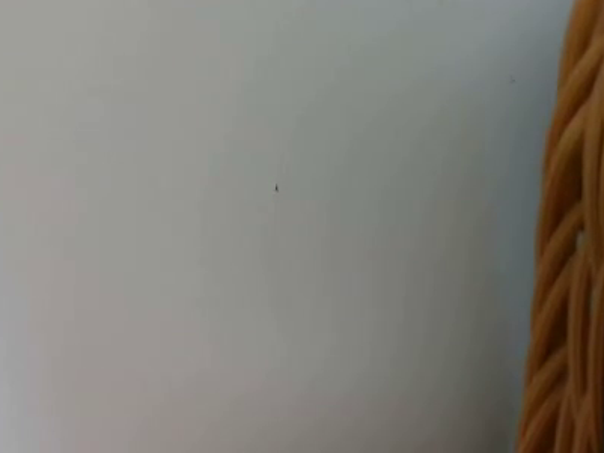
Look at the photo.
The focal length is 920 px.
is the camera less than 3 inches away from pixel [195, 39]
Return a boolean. false
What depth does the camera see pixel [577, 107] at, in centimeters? 14.8
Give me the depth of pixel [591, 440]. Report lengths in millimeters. 142
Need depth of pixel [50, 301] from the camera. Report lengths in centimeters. 19.3
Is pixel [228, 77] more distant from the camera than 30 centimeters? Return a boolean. false
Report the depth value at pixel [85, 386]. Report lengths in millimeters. 202
